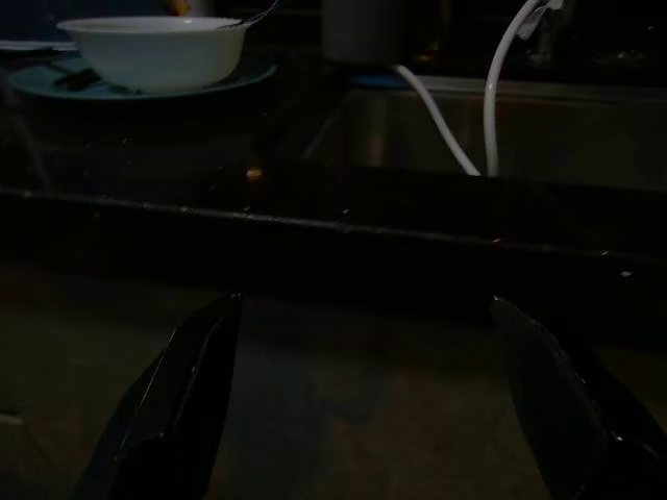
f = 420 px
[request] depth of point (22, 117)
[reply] 28.5 centimetres.
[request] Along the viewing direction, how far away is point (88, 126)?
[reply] 27.6 centimetres.
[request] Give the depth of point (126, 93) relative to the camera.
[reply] 34.6 centimetres.
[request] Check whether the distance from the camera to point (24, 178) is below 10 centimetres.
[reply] No.
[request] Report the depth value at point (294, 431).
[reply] 28.9 centimetres.
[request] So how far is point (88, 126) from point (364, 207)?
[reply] 20.8 centimetres.
